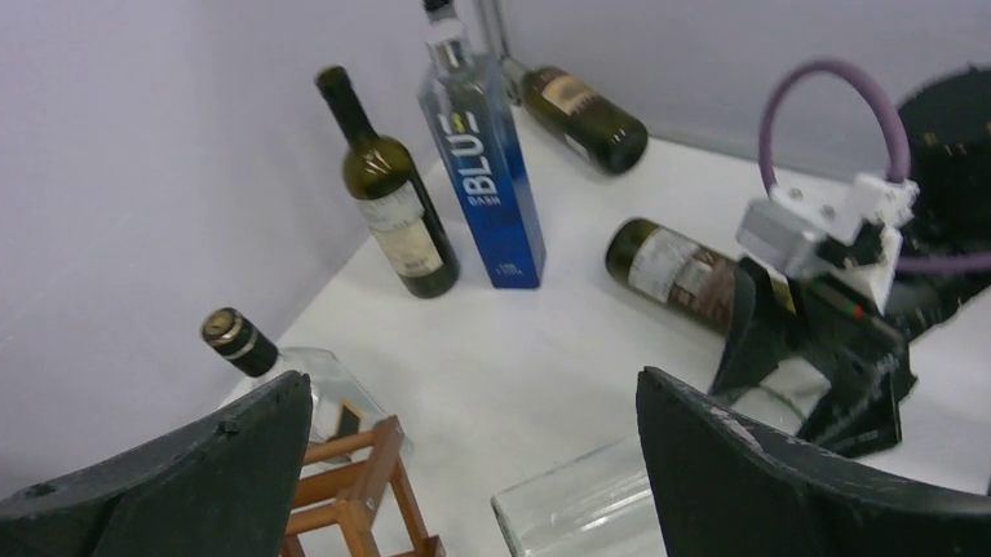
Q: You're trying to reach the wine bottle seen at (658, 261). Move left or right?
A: right
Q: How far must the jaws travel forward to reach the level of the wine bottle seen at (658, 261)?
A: roughly 12.2 inches
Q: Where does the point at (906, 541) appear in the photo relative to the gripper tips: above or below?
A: below
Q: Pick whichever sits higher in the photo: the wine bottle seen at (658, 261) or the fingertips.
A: the wine bottle seen at (658, 261)
